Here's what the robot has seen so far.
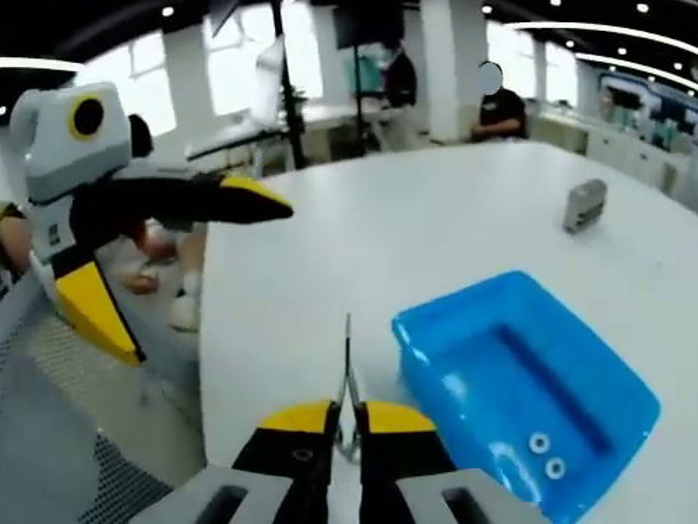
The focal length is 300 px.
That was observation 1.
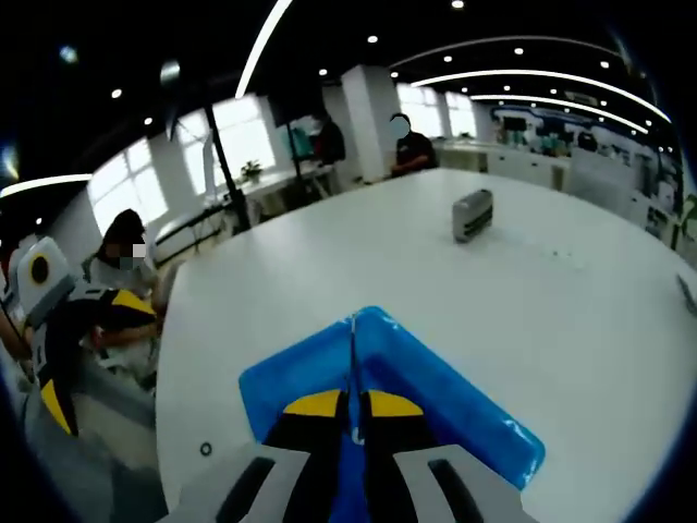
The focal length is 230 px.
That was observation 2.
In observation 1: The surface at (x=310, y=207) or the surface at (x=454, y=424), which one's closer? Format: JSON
{"value": "surface at (x=454, y=424)"}
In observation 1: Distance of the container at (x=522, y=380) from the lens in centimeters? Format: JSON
{"value_cm": 18.5}
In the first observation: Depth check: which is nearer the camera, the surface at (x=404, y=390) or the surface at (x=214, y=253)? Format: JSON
{"value": "surface at (x=404, y=390)"}
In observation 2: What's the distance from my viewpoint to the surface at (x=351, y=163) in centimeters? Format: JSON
{"value_cm": 413.7}
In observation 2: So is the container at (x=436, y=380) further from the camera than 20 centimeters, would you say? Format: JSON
{"value": false}
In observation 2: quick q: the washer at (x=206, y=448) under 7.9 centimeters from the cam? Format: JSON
{"value": false}
